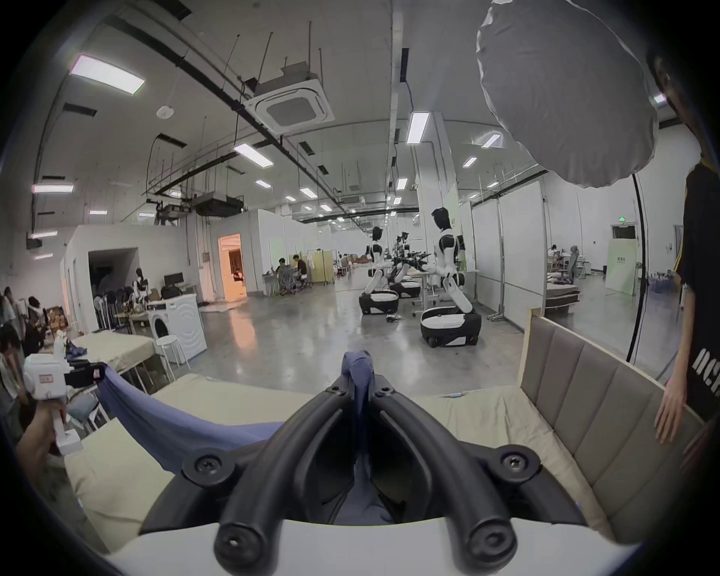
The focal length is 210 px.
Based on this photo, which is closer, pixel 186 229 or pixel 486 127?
pixel 486 127

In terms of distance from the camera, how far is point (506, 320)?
267.6cm

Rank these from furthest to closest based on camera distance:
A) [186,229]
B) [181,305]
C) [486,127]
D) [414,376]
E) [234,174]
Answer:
[234,174] → [186,229] → [486,127] → [181,305] → [414,376]

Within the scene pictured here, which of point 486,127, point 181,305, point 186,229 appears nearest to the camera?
point 181,305

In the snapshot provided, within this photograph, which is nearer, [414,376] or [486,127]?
[414,376]

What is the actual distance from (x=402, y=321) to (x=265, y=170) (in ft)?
25.355

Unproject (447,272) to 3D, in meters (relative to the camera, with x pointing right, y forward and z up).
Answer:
(0.901, 2.088, 0.160)

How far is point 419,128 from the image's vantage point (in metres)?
3.180

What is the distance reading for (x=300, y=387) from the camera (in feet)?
5.824

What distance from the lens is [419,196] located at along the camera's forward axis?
556.0 centimetres

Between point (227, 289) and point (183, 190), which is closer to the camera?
point (183, 190)

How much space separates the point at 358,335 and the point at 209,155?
22.030ft

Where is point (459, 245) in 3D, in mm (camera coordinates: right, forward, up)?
(1056, 2091, 452)

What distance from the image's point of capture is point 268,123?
7.738ft

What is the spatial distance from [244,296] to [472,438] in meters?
8.217

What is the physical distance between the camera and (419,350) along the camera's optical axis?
231.9 centimetres

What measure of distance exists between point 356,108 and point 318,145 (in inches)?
88.01

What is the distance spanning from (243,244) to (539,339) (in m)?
8.066

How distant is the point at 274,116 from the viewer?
7.344ft

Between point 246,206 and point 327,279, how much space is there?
4.665 metres

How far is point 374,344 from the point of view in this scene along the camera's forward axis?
266.1 centimetres

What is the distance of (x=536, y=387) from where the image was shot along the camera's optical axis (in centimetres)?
61.9

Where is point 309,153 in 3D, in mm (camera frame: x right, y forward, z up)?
(-1850, 6668, 4899)
